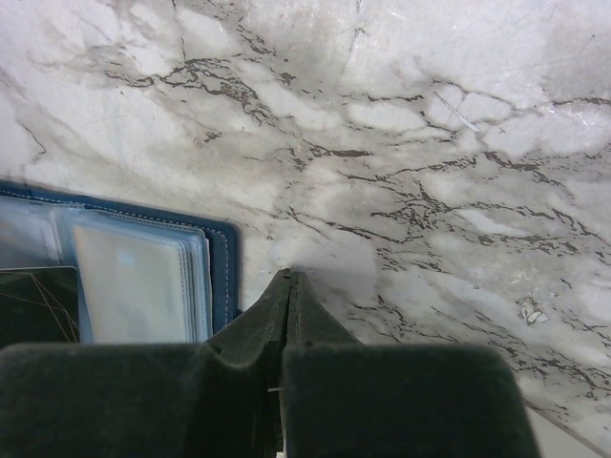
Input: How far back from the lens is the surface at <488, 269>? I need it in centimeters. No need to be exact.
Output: Looks like 13 centimeters.
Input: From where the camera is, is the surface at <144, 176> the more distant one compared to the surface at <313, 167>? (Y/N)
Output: Y
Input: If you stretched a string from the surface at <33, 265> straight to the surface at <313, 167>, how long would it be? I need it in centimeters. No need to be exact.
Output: Around 14 centimeters, point to point.
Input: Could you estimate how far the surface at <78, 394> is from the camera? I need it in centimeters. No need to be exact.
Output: Roughly 3 centimeters from the viewpoint.
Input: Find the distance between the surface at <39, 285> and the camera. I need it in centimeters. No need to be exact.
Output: 16 centimeters or so.
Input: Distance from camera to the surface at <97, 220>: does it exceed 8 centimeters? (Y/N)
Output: Y
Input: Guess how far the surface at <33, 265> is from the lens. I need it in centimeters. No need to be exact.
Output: About 17 centimeters from the camera.
